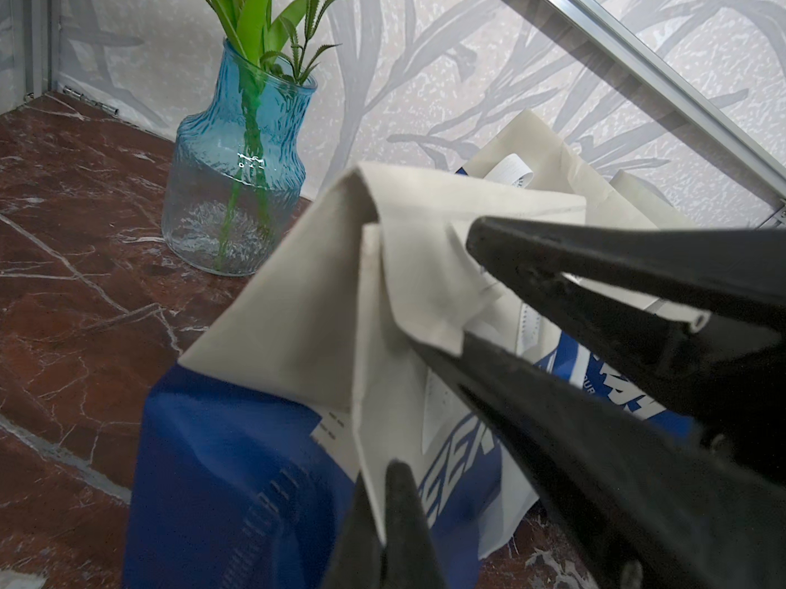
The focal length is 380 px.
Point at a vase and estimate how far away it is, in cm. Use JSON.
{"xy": [238, 173], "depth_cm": 33.9}
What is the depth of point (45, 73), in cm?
46.6
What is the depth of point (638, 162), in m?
0.66
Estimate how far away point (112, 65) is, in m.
0.49
